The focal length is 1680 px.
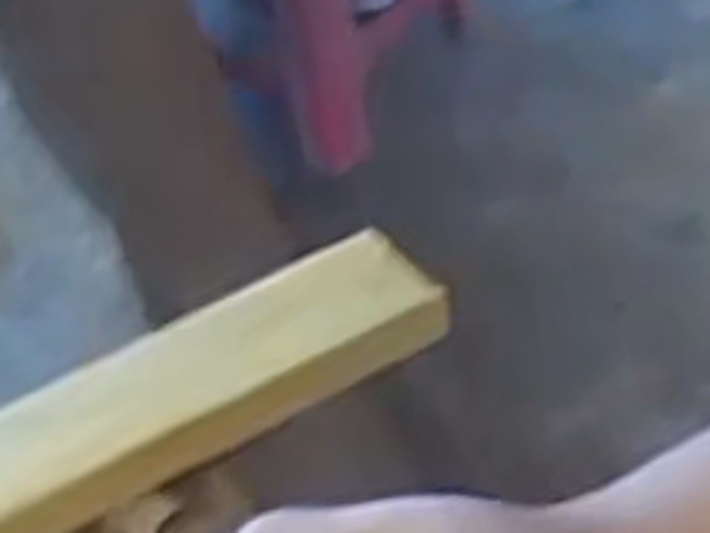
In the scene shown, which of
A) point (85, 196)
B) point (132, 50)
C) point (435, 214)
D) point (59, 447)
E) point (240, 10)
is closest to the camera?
point (59, 447)

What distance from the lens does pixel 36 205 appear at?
1.998ft

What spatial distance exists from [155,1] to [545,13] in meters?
1.22

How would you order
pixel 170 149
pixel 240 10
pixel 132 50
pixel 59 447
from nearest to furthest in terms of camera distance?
1. pixel 59 447
2. pixel 170 149
3. pixel 132 50
4. pixel 240 10

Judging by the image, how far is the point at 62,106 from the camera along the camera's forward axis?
67.3cm

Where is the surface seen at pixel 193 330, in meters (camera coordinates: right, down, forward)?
(-0.049, 0.020, 0.517)

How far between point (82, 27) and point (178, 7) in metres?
0.08

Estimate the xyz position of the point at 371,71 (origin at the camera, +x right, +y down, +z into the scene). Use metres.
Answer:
(0.018, -0.221, 1.901)

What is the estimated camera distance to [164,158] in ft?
2.22

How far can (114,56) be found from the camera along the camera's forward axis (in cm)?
75.7

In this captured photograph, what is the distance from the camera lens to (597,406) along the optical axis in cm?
151.2

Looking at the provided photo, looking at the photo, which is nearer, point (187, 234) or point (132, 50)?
point (187, 234)

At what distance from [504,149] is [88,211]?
48.25 inches

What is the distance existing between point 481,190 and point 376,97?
201 millimetres

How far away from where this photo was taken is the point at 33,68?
69.1 centimetres

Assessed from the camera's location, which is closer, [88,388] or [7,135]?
[88,388]

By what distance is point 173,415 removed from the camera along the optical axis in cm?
49.0

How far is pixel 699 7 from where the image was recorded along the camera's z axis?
201.5cm

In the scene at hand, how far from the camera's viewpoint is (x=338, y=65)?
1.99 metres

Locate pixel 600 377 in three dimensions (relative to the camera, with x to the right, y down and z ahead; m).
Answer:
(0.226, 0.102, 1.539)

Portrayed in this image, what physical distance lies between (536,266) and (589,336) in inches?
4.14

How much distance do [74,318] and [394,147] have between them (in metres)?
1.26

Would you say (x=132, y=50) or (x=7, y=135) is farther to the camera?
(x=132, y=50)
